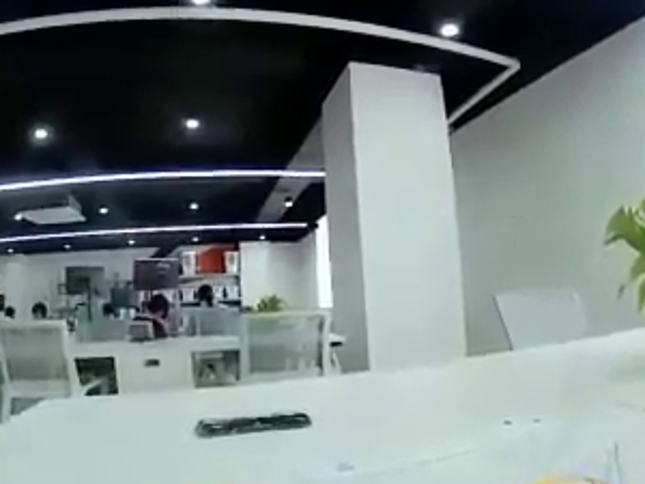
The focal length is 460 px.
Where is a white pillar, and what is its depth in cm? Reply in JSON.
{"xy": [390, 183], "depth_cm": 298.6}
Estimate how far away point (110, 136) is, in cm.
365.4
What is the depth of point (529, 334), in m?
1.429
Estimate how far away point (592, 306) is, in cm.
272.5
